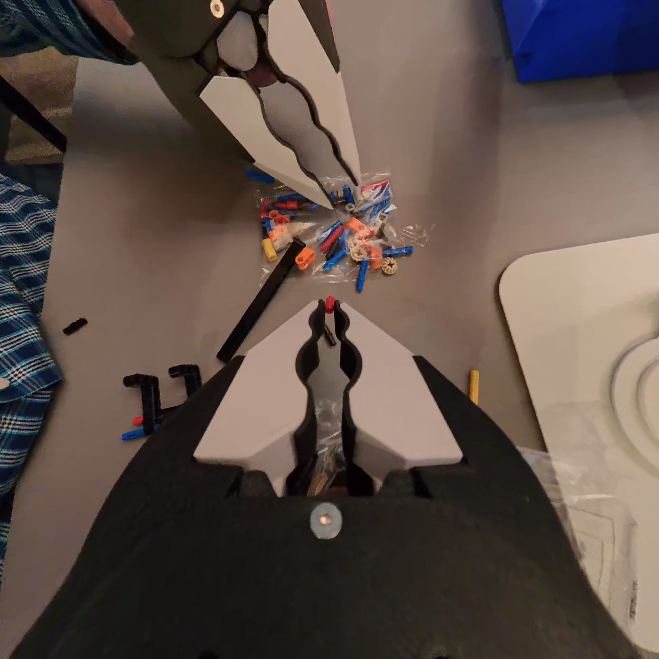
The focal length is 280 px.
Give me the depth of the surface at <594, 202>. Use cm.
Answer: 20.4 centimeters
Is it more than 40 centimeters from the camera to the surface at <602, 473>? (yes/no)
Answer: No
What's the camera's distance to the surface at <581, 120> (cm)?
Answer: 22.1 centimeters
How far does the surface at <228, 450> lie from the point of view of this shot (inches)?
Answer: 2.6 inches
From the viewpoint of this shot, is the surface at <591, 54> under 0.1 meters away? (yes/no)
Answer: No
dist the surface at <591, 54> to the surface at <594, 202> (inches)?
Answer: 4.6 inches
